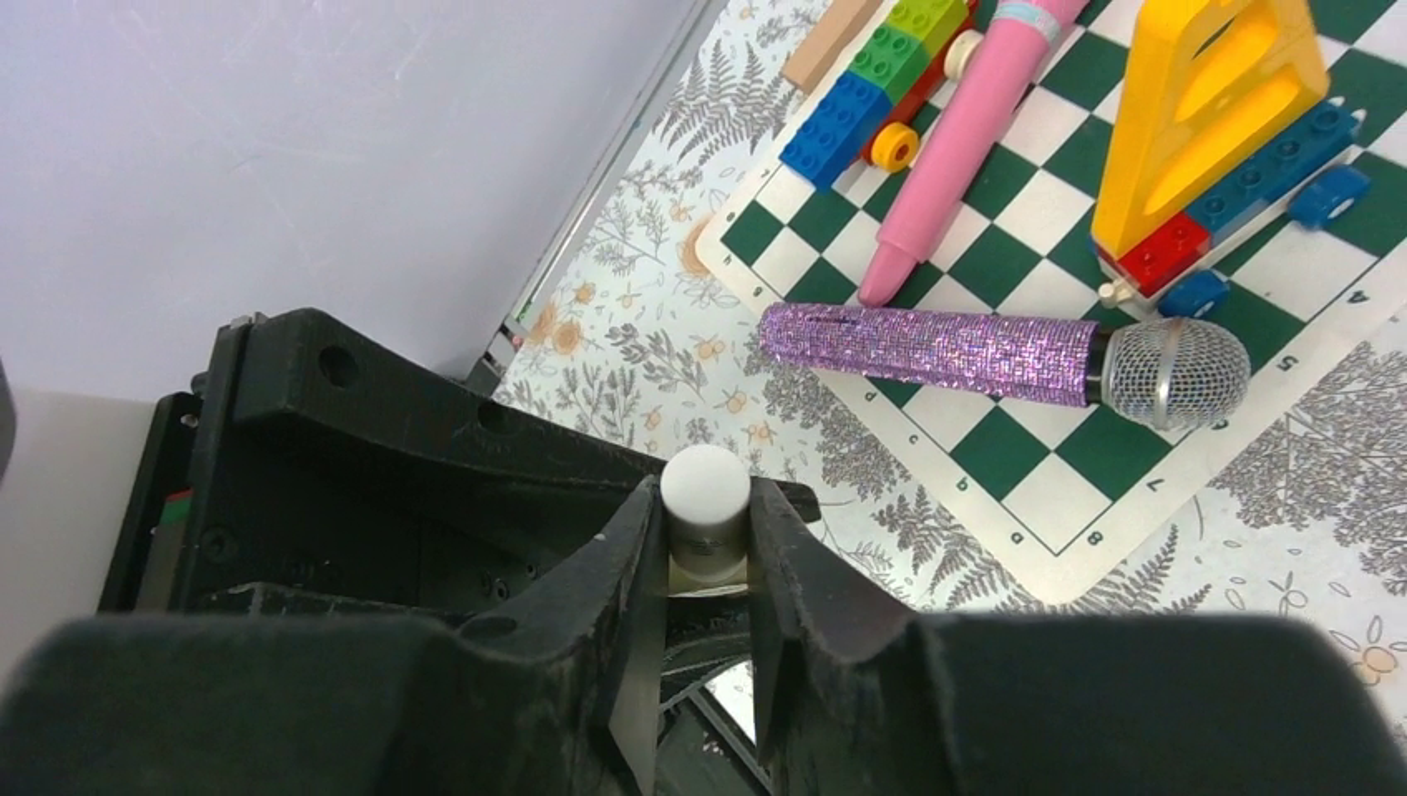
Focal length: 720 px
The purple glitter microphone should sit in the middle of the final image. Adding canvas is not allowed, only trimming: which side, right or left?
A: left
B: right
-> A
Suppose you trimmed away the right half of the picture. Would most of the purple glitter microphone remain?
A: yes
B: no
-> B
If this picture were rotated 180 degrees, would the purple glitter tube end up to the right or left of the yellow triangle?
A: left
B: right
-> B
Suppose a robot drags the yellow triangle a little to the right. Relative to the image, is that away from the centre or toward the centre?
A: away from the centre
B: toward the centre
-> A
